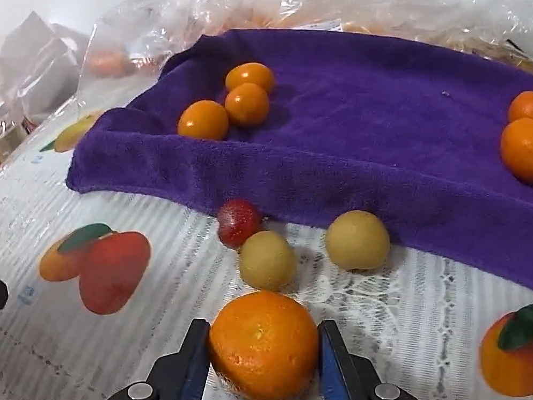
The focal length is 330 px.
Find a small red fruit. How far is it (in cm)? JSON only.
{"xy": [238, 219], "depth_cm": 14.9}
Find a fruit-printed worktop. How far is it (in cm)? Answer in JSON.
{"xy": [472, 367], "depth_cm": 10.8}
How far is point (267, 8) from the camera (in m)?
0.290
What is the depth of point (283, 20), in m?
0.287
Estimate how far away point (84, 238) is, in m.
0.182
